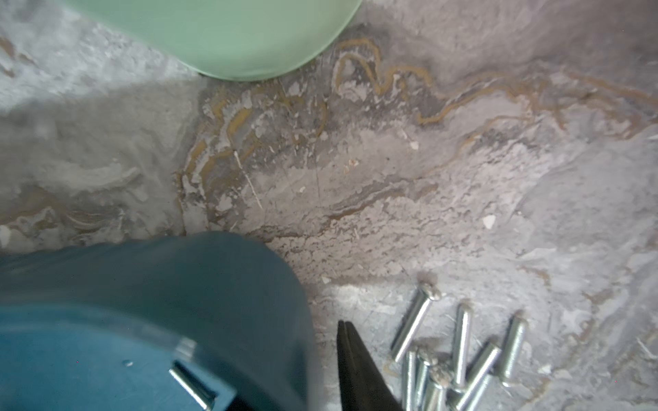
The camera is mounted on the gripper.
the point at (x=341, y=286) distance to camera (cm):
11.4
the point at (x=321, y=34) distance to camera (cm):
8.4
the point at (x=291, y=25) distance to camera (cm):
8.4
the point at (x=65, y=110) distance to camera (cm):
10.1
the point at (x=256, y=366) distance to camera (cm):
6.1
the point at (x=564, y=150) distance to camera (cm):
9.2
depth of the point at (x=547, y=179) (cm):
9.5
